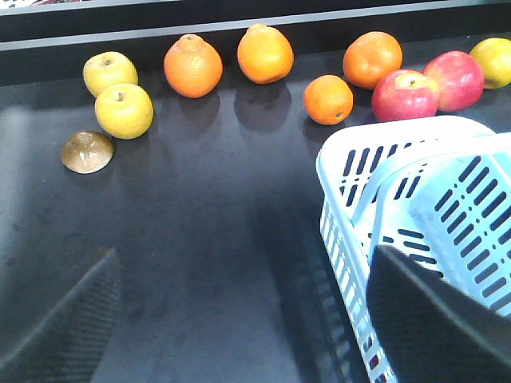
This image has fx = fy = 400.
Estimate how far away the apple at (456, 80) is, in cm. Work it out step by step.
Real size ≈ 9.0 cm
Endpoints: (444, 53), (468, 106)
Size in the image = √((468 − 444)² + (106 − 53)²) = 58 px
Depth = focal length × real size ÷ size in the image = 400 × 9.0 ÷ 58 = 62.1 cm
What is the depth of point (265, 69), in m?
0.64
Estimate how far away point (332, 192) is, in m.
0.36
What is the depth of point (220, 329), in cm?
43.8
